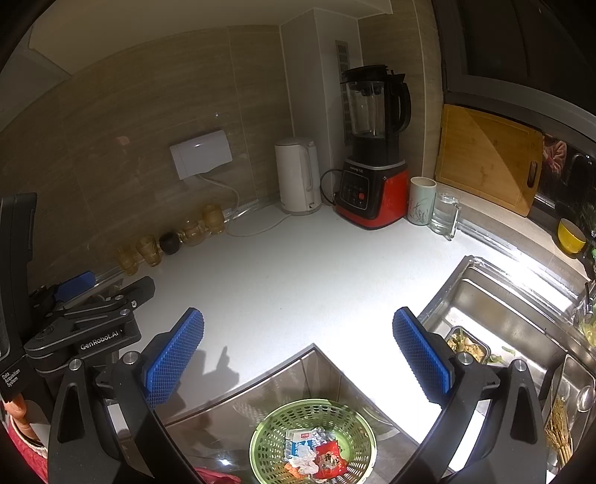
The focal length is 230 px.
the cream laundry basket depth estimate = Can't see any cream laundry basket
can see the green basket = Yes
